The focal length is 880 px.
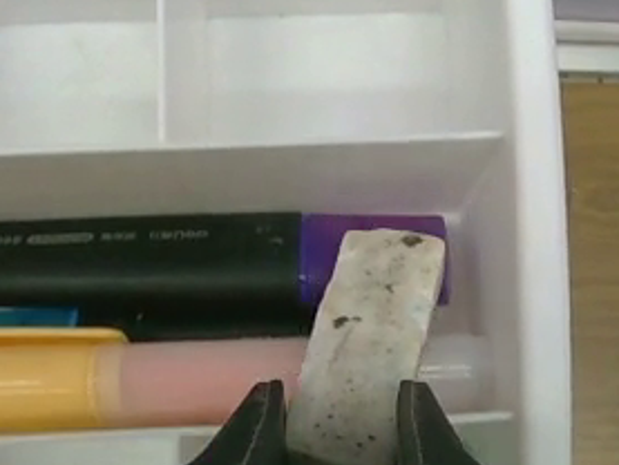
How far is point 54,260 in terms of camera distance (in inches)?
7.46

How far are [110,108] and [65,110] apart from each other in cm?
1.1

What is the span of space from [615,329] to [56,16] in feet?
0.959

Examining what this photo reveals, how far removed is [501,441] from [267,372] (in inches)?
1.80

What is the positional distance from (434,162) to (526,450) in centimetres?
5.6

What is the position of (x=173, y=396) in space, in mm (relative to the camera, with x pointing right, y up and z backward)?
(-25, -31, -165)

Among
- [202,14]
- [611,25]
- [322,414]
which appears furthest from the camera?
[611,25]

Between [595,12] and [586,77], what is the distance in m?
0.032

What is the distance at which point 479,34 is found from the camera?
0.577 feet

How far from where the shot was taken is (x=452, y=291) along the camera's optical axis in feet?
0.603

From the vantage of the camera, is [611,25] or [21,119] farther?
[611,25]

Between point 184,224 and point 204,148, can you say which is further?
point 184,224

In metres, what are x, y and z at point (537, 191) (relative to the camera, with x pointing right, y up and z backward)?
(0.039, 0.007, -0.148)

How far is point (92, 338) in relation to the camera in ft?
0.554

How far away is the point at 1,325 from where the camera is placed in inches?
7.14

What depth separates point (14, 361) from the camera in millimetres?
166

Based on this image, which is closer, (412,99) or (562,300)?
(562,300)

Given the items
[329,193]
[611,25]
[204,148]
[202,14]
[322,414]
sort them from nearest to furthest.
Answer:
[322,414]
[204,148]
[329,193]
[202,14]
[611,25]

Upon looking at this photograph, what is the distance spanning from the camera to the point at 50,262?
0.189m

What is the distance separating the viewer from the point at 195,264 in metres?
0.187

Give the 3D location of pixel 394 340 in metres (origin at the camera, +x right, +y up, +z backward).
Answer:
(0.014, -0.018, -0.143)

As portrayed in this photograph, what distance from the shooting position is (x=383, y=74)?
21.5 centimetres

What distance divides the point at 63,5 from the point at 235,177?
71 millimetres
